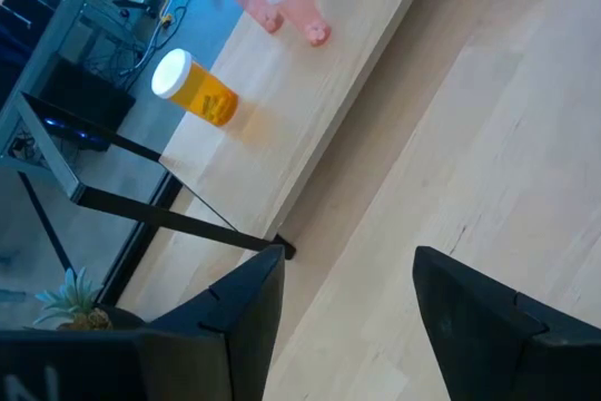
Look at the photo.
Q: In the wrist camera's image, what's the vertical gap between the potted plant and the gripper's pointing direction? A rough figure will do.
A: down: 6 inches
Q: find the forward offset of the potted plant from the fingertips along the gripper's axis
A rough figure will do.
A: approx. 8 inches
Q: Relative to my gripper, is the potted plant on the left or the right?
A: left
